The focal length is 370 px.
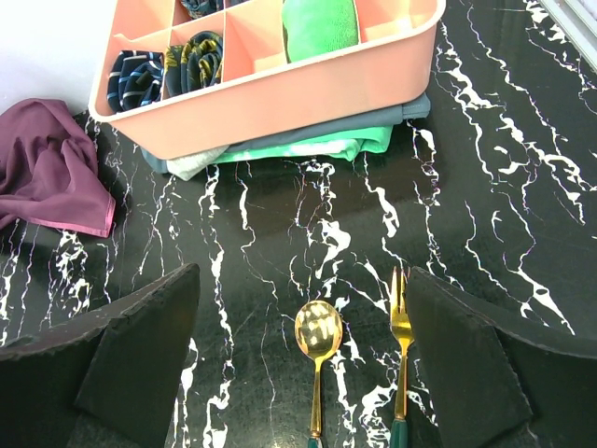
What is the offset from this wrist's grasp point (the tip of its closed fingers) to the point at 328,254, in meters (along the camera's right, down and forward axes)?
(0.026, 0.005, 0.186)

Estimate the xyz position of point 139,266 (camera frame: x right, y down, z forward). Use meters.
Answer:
(-0.184, 0.043, 0.411)

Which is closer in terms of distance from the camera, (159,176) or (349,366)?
(349,366)

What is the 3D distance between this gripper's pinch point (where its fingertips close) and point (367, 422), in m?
0.180

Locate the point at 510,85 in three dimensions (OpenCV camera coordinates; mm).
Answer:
(197, -134, 341)

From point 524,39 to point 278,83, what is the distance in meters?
0.257

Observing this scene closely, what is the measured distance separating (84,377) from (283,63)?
36.8 cm

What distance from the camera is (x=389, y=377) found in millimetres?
277

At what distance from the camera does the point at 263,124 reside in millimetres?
338

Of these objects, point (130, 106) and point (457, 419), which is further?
point (130, 106)

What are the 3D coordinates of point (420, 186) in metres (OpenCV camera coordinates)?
(0.107, -0.038, 0.331)

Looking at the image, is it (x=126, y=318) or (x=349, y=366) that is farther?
(x=349, y=366)

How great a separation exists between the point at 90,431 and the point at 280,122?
297mm

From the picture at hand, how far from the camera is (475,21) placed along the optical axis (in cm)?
38.6

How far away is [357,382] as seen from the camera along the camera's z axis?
0.283 m

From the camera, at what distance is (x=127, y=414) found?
9.1 centimetres

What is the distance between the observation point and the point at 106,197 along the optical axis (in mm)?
450

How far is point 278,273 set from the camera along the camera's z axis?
0.346m

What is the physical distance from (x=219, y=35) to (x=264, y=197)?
0.547ft

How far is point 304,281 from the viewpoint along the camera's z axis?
0.333 metres

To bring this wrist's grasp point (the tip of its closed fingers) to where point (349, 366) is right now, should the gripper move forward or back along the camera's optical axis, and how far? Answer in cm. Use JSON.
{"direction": "forward", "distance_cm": 14.1}

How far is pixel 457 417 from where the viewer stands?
0.100 metres

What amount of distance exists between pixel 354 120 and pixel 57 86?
48.3 centimetres

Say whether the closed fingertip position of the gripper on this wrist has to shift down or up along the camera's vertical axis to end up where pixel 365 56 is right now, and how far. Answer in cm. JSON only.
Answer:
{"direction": "up", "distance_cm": 14.7}

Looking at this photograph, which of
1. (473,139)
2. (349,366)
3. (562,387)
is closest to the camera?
(562,387)

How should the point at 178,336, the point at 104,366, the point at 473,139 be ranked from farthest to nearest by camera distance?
the point at 473,139 → the point at 178,336 → the point at 104,366

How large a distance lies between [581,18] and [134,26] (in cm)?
45.2
